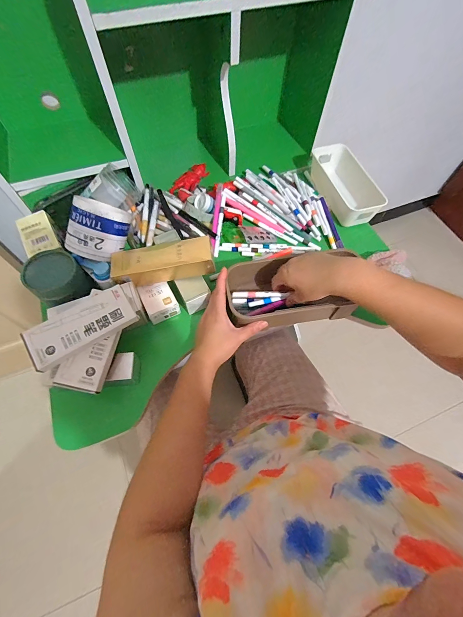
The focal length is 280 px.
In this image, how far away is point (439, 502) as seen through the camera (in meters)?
0.226

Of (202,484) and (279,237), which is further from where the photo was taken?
(279,237)

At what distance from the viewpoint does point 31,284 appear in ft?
1.475

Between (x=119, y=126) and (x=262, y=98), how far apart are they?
1.462 feet

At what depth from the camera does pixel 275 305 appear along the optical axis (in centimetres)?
50.0

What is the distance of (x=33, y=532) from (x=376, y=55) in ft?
6.225

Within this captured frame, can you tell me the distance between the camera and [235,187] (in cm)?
63.4

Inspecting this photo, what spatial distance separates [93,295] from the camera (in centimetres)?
43.6

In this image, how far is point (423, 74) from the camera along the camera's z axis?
1.948ft

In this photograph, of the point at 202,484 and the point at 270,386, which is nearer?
the point at 202,484

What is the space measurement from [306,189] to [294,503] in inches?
23.70

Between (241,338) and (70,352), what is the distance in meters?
0.251

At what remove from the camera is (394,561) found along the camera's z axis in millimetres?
195

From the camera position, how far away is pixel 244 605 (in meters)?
0.199

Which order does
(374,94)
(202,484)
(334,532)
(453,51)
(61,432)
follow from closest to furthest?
(334,532)
(202,484)
(61,432)
(453,51)
(374,94)

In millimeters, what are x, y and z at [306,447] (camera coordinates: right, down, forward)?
(102, 189, 379)

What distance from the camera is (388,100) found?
0.677 m

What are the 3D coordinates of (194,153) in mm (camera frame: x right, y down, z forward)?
(-99, -413, 739)

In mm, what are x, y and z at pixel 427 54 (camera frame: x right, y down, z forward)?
(396, -514, 562)

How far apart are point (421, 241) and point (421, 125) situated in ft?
3.351

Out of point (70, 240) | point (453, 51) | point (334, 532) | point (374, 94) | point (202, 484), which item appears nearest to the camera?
point (334, 532)

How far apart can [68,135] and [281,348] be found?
0.733 m

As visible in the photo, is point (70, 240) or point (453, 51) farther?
point (453, 51)
